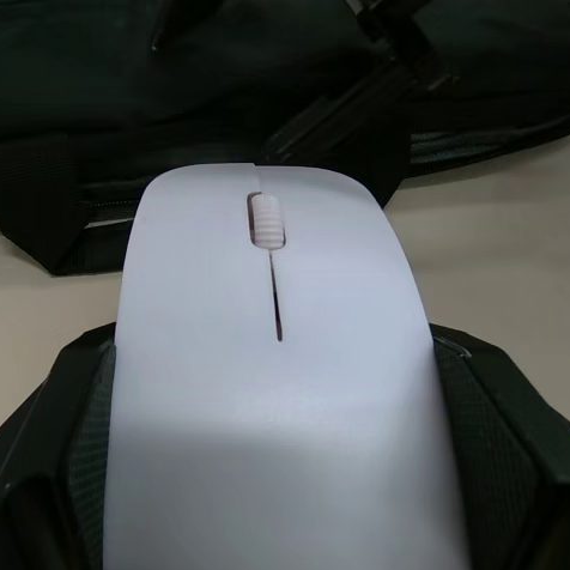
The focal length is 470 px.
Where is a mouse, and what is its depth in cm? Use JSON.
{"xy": [279, 443], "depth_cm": 7.4}
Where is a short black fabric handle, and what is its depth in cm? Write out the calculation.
Location: (29, 180)
Endpoints: (3, 143), (100, 272)
Size in the image = √((100 − 3)² + (272 − 143)²) = 161 px
Real size ≈ 6.0 cm
Depth = focal length × real size ÷ size in the image = 470 × 6.0 ÷ 161 = 17.5 cm
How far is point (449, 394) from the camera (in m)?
0.078
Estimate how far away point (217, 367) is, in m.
0.081
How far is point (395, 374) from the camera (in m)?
0.081
